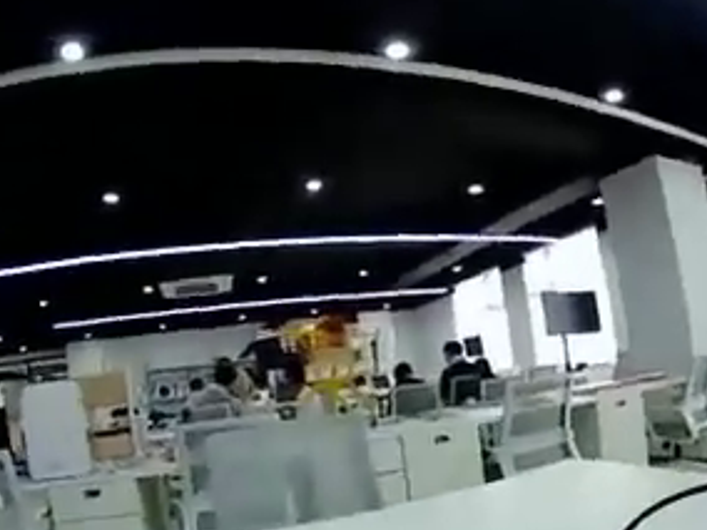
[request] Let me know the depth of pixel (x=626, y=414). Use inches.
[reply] About 101.8 inches.
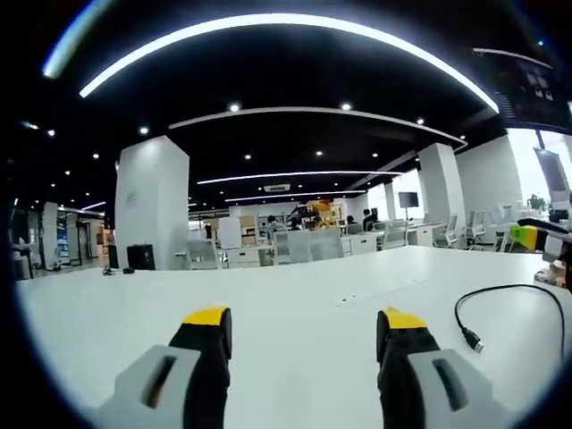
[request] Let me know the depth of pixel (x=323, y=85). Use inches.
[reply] About 84.5 inches.
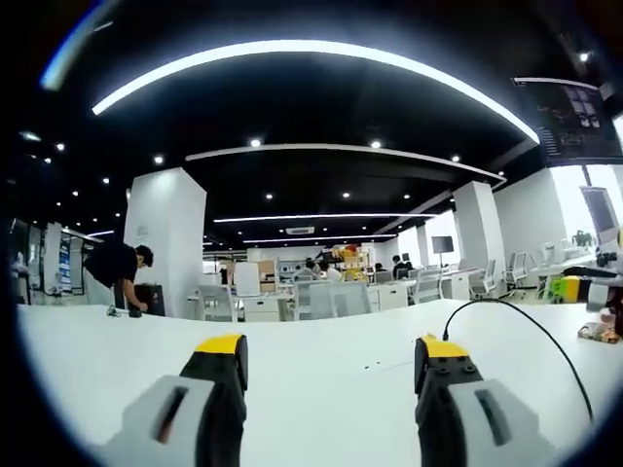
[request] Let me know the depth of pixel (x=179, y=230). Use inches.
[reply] About 88.2 inches.
